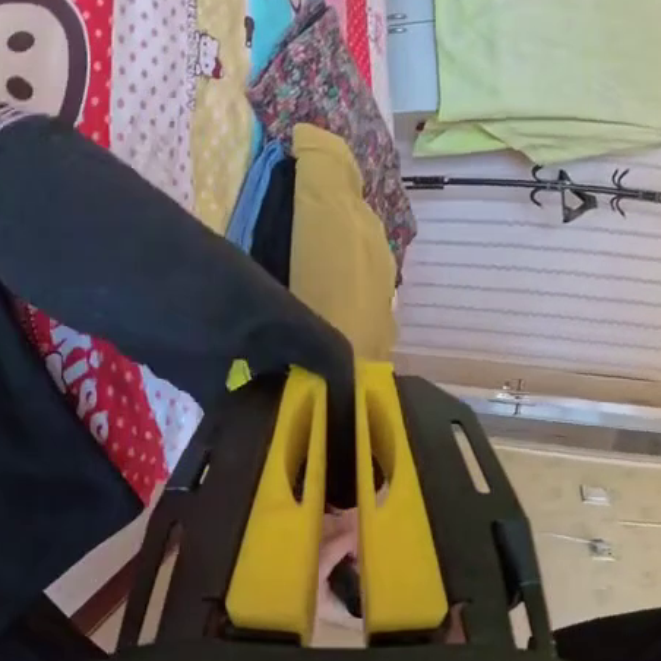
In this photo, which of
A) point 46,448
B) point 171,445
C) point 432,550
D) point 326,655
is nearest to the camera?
point 326,655

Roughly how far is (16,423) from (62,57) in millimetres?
295

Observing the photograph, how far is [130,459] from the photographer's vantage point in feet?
1.168

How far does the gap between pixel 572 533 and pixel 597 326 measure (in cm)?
139.2

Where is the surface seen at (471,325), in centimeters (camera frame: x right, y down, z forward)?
(85.0, -3.9, 239.8)

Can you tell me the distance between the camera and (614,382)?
2.052 m

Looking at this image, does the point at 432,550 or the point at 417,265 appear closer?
the point at 432,550

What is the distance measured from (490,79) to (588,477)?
5.863 feet

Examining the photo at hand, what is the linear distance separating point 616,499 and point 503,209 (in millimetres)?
1568

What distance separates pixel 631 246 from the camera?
6.046 feet

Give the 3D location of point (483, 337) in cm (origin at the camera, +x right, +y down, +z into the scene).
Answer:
(92.4, 3.0, 238.8)

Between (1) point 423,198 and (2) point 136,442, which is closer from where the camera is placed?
(2) point 136,442

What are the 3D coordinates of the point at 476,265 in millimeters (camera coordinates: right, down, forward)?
(834, -385, 2275)

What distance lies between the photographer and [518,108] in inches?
64.93

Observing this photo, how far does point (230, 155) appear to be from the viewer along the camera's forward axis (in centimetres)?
49.2

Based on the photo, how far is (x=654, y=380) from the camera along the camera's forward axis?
196.9cm

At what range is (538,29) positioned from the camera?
1495 mm

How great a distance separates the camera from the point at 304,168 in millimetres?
498

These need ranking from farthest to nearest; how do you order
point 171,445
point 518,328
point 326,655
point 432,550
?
point 518,328 → point 171,445 → point 432,550 → point 326,655

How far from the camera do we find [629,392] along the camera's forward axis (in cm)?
202.8

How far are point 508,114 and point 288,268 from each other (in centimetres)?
174.1

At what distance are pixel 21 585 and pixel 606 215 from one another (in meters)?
2.498

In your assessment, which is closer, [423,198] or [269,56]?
[269,56]
